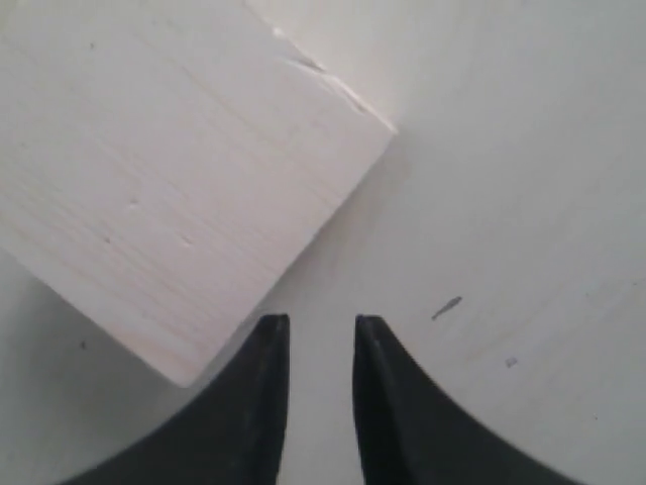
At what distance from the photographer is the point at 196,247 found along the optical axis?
0.114m

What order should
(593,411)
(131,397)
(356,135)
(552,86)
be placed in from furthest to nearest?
(131,397) → (593,411) → (552,86) → (356,135)

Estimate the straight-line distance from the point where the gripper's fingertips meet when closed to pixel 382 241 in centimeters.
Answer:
7.6

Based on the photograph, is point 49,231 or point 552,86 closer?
point 49,231

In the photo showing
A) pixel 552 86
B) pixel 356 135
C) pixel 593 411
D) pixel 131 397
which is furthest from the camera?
pixel 131 397

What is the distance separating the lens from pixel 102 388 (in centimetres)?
21.5

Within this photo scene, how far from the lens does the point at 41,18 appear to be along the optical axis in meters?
0.109

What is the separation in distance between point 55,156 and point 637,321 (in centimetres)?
19.5

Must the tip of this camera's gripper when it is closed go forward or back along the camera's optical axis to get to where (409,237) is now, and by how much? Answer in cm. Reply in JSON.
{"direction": "forward", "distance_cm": 6.7}

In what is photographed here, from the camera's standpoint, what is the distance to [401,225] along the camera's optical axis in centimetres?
18.6

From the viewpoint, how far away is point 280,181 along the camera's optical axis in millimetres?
109

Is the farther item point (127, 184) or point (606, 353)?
point (606, 353)

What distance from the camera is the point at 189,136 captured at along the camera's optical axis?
0.110m

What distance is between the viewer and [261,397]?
80mm

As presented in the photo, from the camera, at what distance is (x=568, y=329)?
186 millimetres

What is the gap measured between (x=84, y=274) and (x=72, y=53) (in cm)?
5.0

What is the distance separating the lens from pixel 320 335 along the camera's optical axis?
198 mm

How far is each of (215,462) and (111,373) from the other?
6.81 inches

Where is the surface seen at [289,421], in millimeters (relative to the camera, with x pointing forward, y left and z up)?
(207, 13, -84)

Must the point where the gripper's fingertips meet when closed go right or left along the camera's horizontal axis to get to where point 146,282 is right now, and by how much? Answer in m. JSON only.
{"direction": "left", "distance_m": 0.042}

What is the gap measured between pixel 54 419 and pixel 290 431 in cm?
10.5

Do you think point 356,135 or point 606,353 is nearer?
point 356,135

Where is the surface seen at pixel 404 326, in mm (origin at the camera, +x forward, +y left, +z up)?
(193, -32, -41)

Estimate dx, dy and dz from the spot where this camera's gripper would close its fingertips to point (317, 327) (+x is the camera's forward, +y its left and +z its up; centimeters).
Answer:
(7.8, 0.3, -1.1)

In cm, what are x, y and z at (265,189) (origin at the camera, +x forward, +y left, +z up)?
(11.0, 1.2, 0.7)

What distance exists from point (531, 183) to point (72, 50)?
0.485 feet

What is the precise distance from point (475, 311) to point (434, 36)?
10.1 cm
